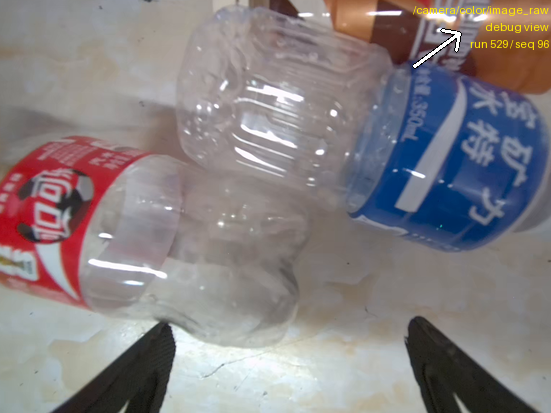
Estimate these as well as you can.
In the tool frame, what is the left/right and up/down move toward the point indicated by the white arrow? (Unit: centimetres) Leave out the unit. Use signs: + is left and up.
(-6.4, 9.7)

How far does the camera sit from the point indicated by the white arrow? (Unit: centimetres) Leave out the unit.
8.9

